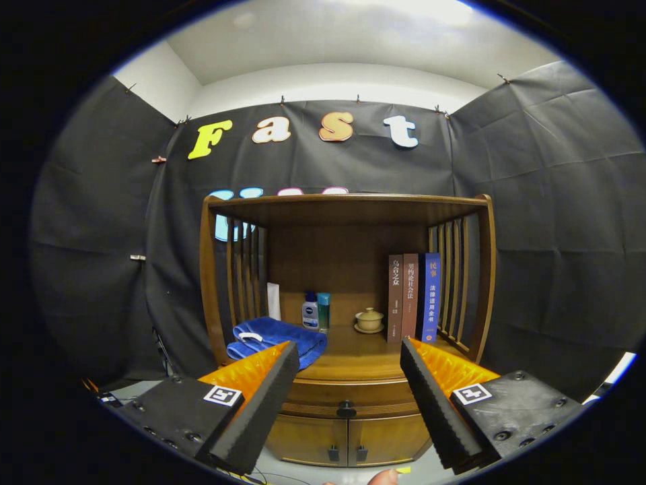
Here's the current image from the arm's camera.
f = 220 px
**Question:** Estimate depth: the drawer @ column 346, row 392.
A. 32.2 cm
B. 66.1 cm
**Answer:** A

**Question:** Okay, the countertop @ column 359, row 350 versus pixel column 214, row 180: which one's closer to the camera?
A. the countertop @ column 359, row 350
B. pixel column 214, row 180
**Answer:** A

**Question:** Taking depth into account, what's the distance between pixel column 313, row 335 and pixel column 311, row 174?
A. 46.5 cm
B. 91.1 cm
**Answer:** B

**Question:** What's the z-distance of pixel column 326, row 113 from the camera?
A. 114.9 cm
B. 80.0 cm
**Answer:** A

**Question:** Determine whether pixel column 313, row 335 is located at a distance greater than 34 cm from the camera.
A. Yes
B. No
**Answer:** A

